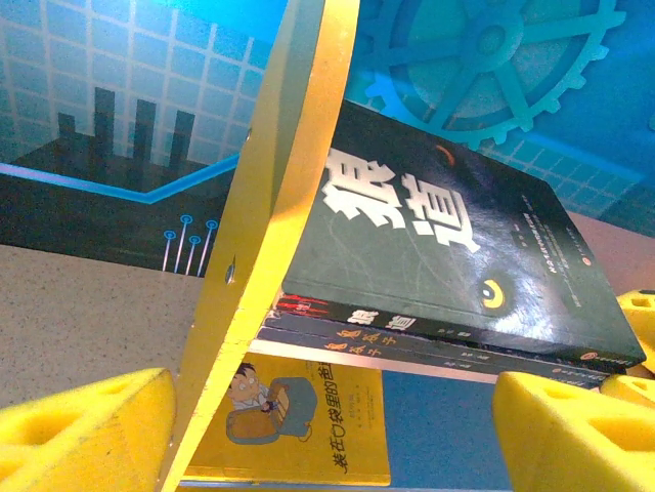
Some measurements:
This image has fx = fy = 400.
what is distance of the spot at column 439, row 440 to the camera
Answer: 474 mm
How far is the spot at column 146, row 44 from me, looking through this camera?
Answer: 404 mm
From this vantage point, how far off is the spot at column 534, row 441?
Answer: 75 mm
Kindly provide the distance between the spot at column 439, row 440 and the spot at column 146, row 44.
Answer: 547 mm
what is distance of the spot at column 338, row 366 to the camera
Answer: 466 mm
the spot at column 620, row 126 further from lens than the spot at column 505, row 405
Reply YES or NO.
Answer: YES
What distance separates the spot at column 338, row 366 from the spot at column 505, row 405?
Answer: 395 mm
